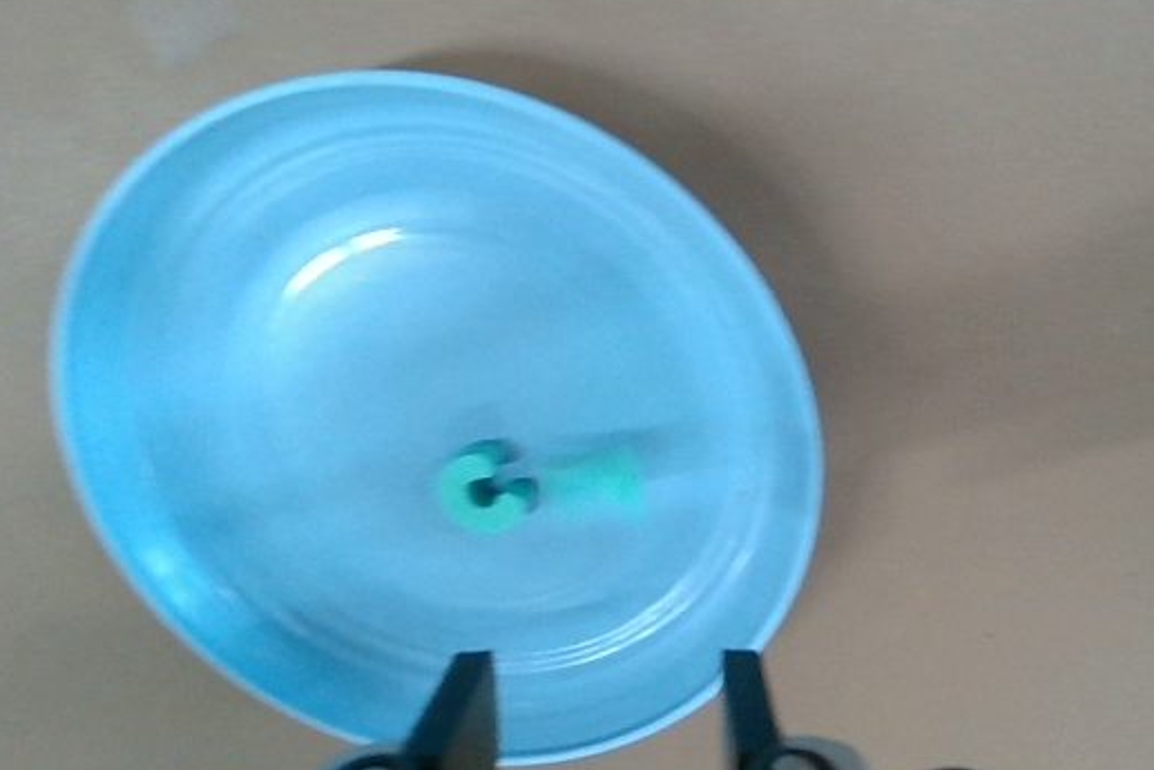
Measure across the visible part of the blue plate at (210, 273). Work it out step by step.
Physical span: about 19.5 cm
Edge pixels: (51, 351), (822, 476)
Span in the image = sqrt((822 - 51)^2 + (476 - 351)^2) = 781 px
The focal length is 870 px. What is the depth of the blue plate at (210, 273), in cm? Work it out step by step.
Distance = focal length * physical span / span in the image = 870 * 19.5 / 781 = 21.7 cm
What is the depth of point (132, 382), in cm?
22.7
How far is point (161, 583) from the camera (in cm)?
24.7
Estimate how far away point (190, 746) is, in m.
0.304
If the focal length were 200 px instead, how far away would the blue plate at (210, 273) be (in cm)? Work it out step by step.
Distance = focal length * physical span / span in the image = 200 * 19.5 / 781 = 5.0 cm
